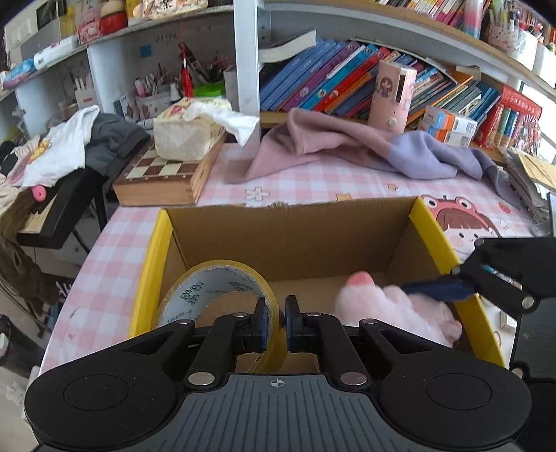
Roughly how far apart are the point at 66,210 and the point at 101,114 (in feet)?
0.80

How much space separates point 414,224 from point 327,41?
462 mm

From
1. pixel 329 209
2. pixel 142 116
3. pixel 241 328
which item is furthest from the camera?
pixel 142 116

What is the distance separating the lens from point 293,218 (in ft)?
0.73

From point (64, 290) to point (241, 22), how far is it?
1.01 metres

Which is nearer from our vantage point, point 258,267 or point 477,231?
point 258,267

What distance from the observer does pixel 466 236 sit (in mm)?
353

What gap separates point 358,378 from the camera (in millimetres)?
58

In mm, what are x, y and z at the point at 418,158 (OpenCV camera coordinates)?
(262, -154, 422)

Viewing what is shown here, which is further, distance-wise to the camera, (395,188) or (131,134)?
(131,134)

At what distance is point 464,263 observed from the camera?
13.4 centimetres

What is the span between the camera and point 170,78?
1.964 ft

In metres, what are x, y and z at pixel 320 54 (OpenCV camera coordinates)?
(0.090, -0.403, 0.452)

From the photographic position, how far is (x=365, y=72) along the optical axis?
1.526ft

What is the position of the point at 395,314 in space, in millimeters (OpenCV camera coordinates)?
(67, 42, 134)

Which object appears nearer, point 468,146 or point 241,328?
point 241,328

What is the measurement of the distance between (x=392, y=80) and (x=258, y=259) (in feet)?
1.44

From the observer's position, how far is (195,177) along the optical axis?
1.223 ft

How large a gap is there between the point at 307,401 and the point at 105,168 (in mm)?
582

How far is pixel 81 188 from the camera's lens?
40.7 cm

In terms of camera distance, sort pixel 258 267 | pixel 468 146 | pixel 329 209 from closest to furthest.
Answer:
pixel 329 209 < pixel 258 267 < pixel 468 146

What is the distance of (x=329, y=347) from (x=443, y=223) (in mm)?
400

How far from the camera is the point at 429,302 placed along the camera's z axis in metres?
0.15
